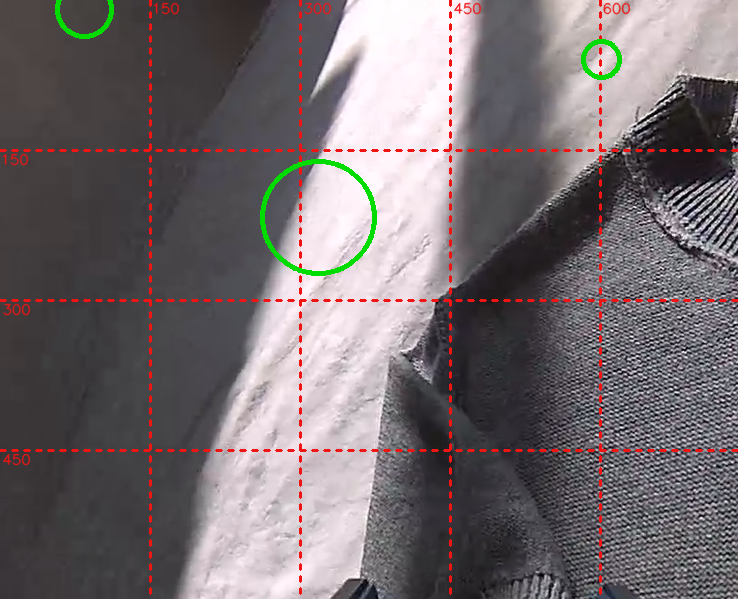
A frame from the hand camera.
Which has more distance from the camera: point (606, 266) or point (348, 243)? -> point (348, 243)
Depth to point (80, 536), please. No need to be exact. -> around 658 mm
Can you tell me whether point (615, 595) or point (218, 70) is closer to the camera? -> point (615, 595)
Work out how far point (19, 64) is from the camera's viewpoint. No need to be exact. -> around 1578 mm
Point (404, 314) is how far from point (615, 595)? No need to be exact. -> around 207 mm
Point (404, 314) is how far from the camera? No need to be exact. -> around 306 mm
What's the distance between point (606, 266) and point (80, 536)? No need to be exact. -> around 627 mm
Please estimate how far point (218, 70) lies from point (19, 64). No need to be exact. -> around 548 mm
